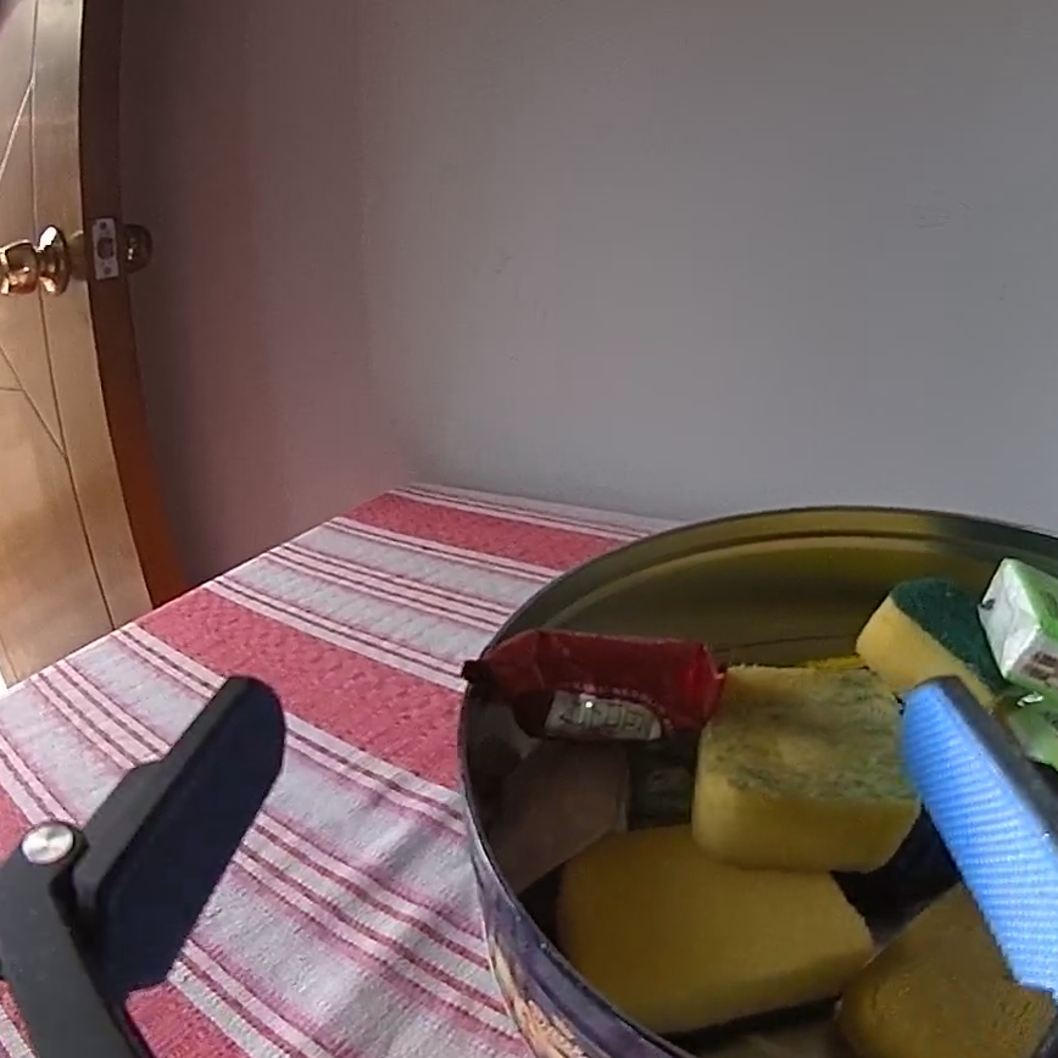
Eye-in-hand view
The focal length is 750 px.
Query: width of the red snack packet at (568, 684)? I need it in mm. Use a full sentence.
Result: The width across the red snack packet at (568, 684) works out to 29mm.
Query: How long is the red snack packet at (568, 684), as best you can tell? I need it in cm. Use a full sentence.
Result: The longest visible dimension of the red snack packet at (568, 684) is 6.6cm.
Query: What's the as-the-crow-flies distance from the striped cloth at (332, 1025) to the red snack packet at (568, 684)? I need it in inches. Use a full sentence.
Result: The segment joining the striped cloth at (332, 1025) and the red snack packet at (568, 684) has a length of 4.6in.
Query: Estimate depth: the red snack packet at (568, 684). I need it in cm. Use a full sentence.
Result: The depth of the red snack packet at (568, 684) is 18.7cm.
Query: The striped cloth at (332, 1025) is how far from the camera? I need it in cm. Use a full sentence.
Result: The camera sees the striped cloth at (332, 1025) at a depth of 14.6cm.
